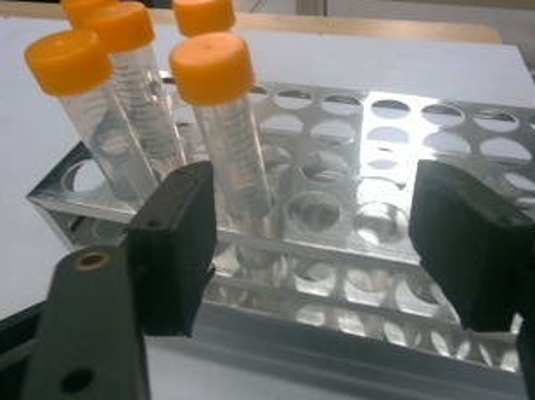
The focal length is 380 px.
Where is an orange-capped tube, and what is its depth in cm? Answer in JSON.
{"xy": [80, 6], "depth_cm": 13.8}
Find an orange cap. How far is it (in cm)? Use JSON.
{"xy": [201, 4], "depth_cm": 12.6}
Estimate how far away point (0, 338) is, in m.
0.065
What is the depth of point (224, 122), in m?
0.105
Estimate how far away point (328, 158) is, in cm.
15.2
